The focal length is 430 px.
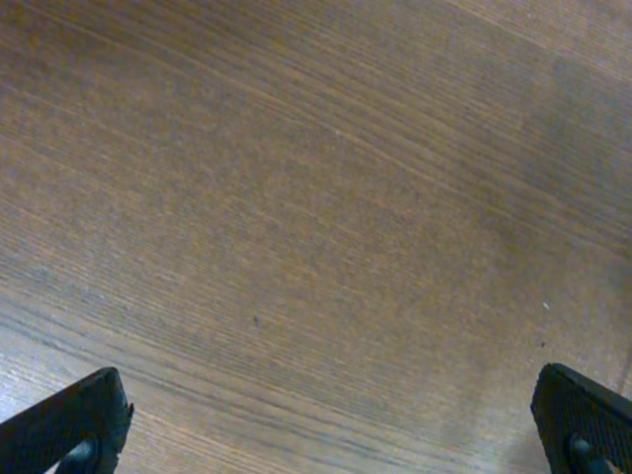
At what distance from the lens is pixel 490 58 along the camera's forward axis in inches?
9.78

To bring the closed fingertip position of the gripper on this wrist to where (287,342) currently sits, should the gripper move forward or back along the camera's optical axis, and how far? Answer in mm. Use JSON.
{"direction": "forward", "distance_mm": 140}

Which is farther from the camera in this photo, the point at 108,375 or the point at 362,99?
the point at 362,99

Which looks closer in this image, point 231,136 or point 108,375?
point 108,375

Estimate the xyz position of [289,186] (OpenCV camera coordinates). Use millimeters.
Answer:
(-15, -28, 240)

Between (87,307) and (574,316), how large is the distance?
0.273 m

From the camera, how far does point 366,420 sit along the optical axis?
0.234 m

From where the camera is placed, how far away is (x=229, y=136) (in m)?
0.241

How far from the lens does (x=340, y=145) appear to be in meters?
0.242

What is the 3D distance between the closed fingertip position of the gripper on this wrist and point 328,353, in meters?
0.143

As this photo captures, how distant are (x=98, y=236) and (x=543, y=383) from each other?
0.732ft

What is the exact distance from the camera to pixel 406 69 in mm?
246

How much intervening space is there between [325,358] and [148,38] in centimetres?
20.4

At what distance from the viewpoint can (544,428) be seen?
0.296 feet

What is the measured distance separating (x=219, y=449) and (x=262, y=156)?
0.161m

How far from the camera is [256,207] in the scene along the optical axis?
0.784 ft

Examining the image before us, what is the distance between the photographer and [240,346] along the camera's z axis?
0.767 feet

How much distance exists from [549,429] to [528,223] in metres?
0.179

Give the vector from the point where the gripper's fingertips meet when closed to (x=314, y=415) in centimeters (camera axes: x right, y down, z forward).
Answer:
(-0.4, 6.3, 13.8)

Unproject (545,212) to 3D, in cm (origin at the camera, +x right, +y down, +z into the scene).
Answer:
(13.5, -1.4, 24.4)

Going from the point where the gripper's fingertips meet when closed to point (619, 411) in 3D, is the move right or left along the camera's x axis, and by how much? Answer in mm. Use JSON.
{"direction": "right", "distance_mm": 47}

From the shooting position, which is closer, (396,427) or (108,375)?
(108,375)

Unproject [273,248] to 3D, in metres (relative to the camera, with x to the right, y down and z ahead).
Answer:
(-0.023, 0.006, 0.238)

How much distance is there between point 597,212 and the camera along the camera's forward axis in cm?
24.5
